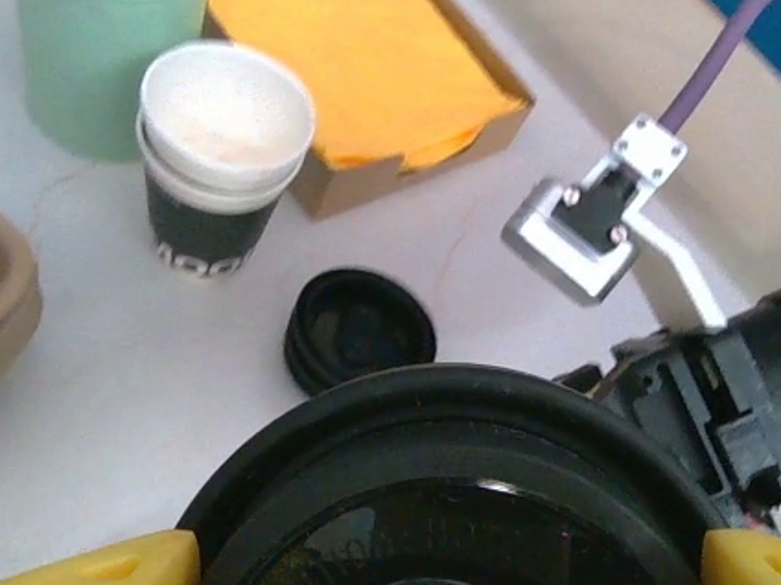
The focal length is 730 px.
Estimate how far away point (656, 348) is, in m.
0.22
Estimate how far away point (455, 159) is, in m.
0.58
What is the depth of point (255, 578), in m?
0.08
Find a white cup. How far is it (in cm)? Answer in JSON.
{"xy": [225, 153], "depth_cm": 37.4}
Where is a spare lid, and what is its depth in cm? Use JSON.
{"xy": [361, 341], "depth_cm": 44.7}
